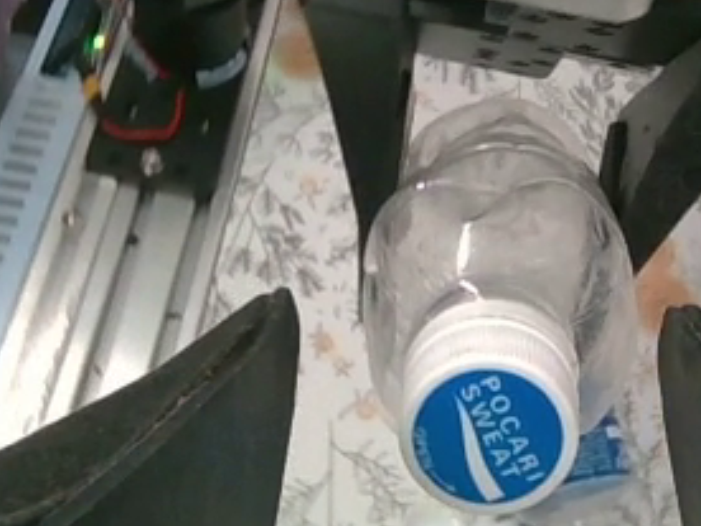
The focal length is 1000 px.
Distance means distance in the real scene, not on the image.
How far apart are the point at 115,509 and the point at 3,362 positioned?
448mm

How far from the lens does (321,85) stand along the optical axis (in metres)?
0.615

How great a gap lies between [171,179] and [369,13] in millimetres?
374

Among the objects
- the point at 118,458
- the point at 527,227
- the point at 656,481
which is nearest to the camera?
the point at 118,458

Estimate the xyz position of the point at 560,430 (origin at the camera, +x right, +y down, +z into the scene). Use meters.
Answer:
(0.034, 0.027, 0.161)

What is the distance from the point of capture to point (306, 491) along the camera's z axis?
0.492m

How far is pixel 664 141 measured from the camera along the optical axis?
0.724 ft

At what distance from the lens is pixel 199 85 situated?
58.7 cm

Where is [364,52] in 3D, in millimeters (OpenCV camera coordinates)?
(3, -45, 213)

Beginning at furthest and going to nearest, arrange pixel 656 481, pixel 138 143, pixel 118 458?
pixel 138 143 > pixel 656 481 > pixel 118 458

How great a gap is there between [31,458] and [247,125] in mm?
511

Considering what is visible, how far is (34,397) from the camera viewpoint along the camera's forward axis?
49.9cm

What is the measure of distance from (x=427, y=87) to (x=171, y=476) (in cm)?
55.1

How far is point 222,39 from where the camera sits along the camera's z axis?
0.565m

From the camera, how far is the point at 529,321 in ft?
0.564

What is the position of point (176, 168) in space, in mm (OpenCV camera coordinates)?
(-94, -52, 564)

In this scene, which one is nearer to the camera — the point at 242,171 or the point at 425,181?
the point at 425,181

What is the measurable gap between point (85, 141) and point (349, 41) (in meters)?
0.391

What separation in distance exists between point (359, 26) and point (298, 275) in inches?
13.82

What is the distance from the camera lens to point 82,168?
0.564m

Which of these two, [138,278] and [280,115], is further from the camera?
[280,115]

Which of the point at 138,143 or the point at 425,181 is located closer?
the point at 425,181

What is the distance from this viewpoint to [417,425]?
0.536 ft
